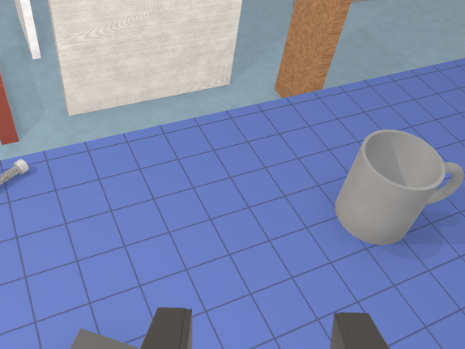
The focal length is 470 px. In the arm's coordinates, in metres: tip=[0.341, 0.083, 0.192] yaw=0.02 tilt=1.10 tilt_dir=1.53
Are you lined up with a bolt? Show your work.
Bolt: pixel (1, 179)
Spot straight below the gripper: below the picture
Offset right in the picture ≈ -0.195 m
Offset up in the picture ≈ 0.213 m
Picture right, in the arm's axes = (cos(yaw), sin(yaw)) = (cos(0.02), sin(0.02)) = (1.000, 0.020)
Picture up, in the arm's axes = (-sin(yaw), cos(yaw)) = (-0.020, 1.000)
Move = offset right × picture right + offset up × picture up = -0.195 × (1.000, 0.020) + 0.213 × (-0.020, 1.000) = (-0.199, 0.209) m
Target = tip + move = (0.341, 0.083) + (-0.199, 0.209) = (0.142, 0.292) m
Length of the move = √((-0.199)² + 0.209²) = 0.289 m
Lined up (within 0.02 m)? 0.289 ≥ 0.02, so no
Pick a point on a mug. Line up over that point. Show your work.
Mug: pixel (386, 201)
Spot straight below the gripper: below the picture
Offset right in the picture ≈ 0.136 m
Offset up in the picture ≈ 0.187 m
Picture right, in the arm's axes = (cos(yaw), sin(yaw)) = (cos(0.02), sin(0.02)) = (1.000, 0.020)
Picture up, in the arm's axes = (-sin(yaw), cos(yaw)) = (-0.020, 1.000)
Move = offset right × picture right + offset up × picture up = 0.136 × (1.000, 0.020) + 0.187 × (-0.020, 1.000) = (0.132, 0.190) m
Target = tip + move = (0.341, 0.083) + (0.132, 0.190) = (0.473, 0.273) m
Length of the move = √(0.132² + 0.190²) = 0.231 m
Already lined up (within 0.02 m)? 0.231 ≥ 0.02, so no
